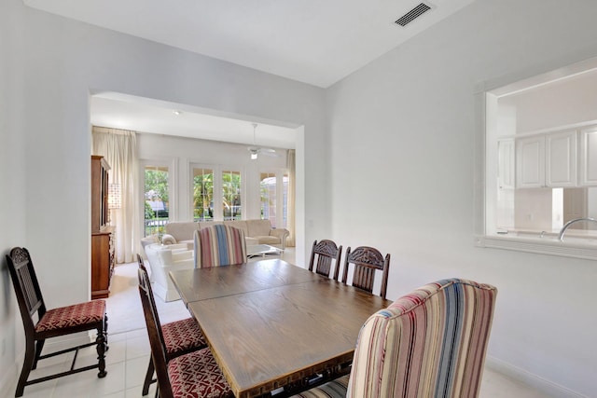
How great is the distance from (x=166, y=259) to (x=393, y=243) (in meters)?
2.84

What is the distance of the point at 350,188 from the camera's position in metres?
3.66

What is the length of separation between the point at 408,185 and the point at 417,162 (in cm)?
26

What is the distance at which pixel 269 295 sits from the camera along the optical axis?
1782 mm

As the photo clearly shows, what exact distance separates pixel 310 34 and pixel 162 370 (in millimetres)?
2929

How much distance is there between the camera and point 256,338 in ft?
4.01

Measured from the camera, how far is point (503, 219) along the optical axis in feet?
11.6

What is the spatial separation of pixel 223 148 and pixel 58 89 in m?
4.70

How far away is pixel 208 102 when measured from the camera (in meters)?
3.17

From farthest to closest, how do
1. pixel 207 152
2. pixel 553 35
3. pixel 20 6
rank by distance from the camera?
pixel 207 152 → pixel 20 6 → pixel 553 35

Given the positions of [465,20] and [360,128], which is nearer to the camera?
[465,20]

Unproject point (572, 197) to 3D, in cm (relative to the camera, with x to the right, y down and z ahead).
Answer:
(363, -2, 370)

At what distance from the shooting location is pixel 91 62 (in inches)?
103

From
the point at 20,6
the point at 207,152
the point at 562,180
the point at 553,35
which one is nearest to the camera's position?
the point at 553,35

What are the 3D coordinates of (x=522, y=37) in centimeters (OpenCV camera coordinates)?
(166, -119, 206)

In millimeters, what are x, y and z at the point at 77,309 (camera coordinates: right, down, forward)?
(-1739, 875, 2197)

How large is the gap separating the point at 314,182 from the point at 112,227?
166 inches

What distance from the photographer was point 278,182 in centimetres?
820

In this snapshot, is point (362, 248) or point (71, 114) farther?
point (71, 114)

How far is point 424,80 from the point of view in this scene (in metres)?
2.74

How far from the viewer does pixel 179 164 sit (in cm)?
657

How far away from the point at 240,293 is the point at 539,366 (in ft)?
7.14

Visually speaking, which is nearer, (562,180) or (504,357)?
(504,357)
